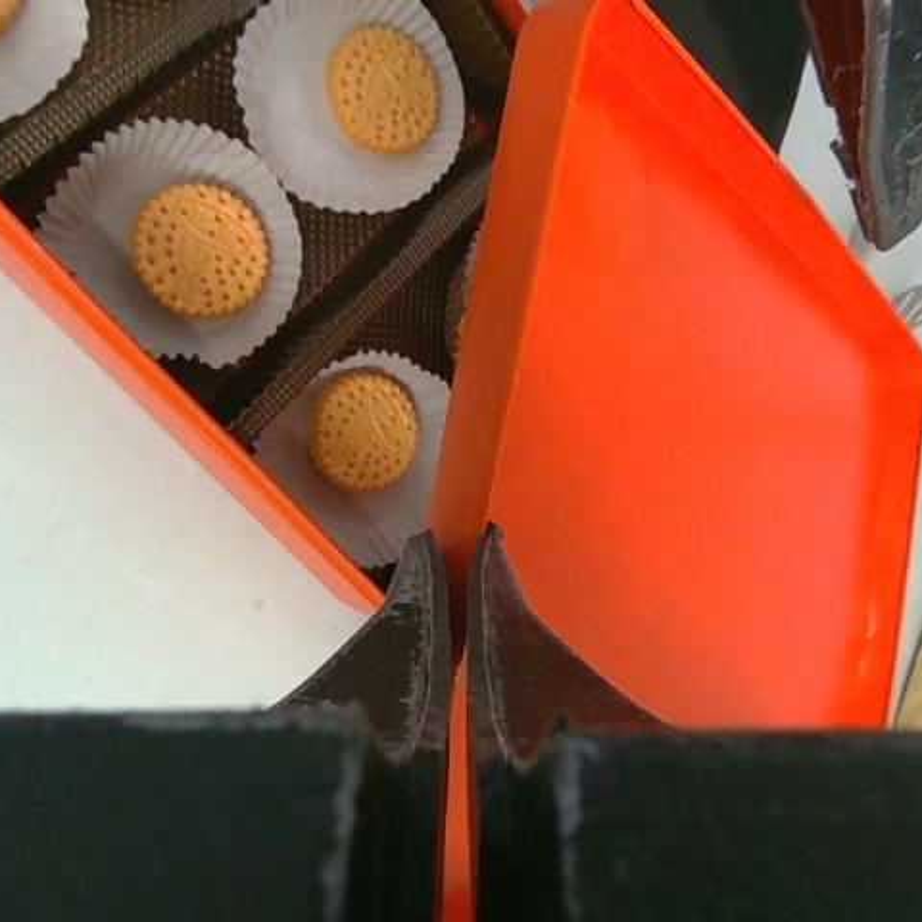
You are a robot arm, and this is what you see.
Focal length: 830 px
From the camera's view, which side of the white paper cup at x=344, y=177 faces away from the golden round cookie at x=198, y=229, right or left, so a sideways reach there won't hit the golden round cookie?
right
As a shutter curtain closes across the frame starting from the right, which is hidden last, the golden round cookie or the white paper cup?
the golden round cookie
If a level laser beam moves downward across the image from its top, which of the golden round cookie or the lid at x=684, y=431 does it cross first?
the golden round cookie
If the camera had to face away from the lid, which way would it rotate, left or right?
left
I want a half-size crop that includes the lid. Which half do I discard, left or right?
left
